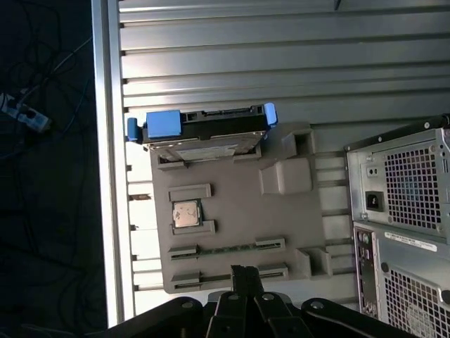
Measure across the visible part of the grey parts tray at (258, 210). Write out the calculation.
Physical size ≈ 21.5 cm
Opposite edges: (157, 216), (318, 198)
Apparent size = √((318 − 157)² + (216 − 198)²) = 162 px
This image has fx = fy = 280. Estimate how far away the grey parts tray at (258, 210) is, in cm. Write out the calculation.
Distance from the camera = focal length × physical size ÷ apparent size = 280 × 21.5 ÷ 162 = 37.2 cm
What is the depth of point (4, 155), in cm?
112.8
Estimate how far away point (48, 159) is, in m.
1.15
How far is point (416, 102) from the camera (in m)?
0.39
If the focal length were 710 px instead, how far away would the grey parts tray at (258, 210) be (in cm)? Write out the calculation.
Distance from the camera = focal length × physical size ÷ apparent size = 710 × 21.5 ÷ 162 = 94.2 cm
